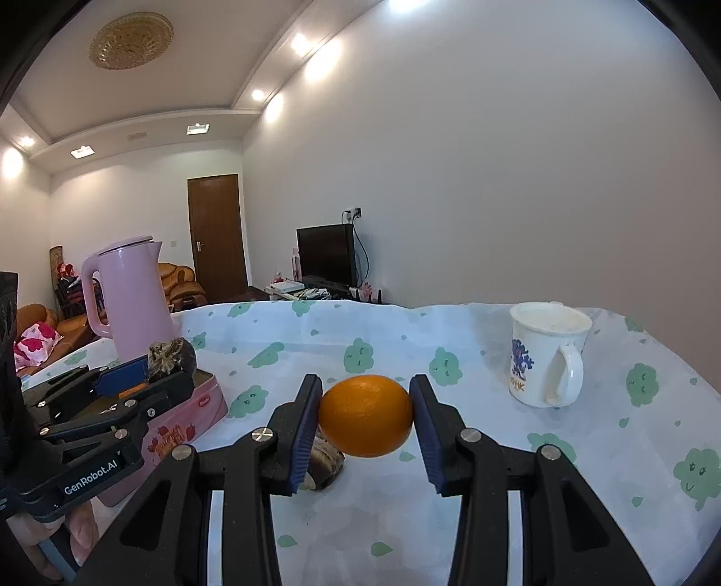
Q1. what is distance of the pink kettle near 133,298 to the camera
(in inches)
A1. 13.8 inches.

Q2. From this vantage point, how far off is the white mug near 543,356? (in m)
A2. 0.227 metres.

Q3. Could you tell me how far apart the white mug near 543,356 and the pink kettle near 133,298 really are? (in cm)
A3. 58.4 centimetres.

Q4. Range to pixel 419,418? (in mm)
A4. 98 millimetres.

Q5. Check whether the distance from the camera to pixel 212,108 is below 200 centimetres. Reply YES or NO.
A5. NO.

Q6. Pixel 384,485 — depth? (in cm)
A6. 18.3 centimetres.

